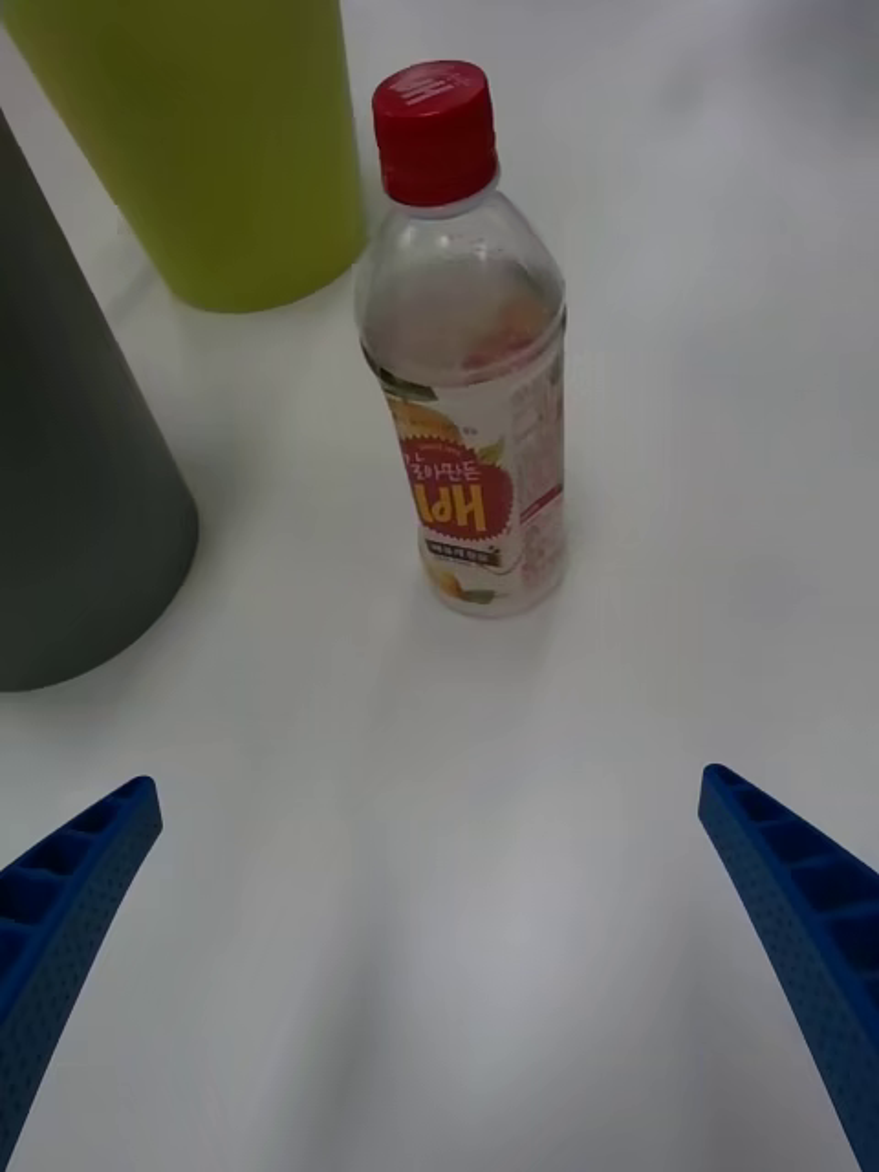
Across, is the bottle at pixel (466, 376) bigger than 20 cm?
no
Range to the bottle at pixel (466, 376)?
217 mm
